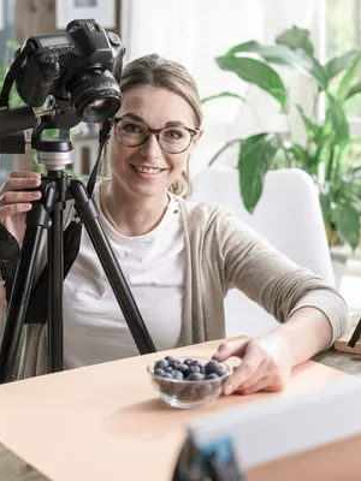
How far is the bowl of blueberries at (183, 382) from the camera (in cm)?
131.8
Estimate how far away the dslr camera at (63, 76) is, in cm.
153.3
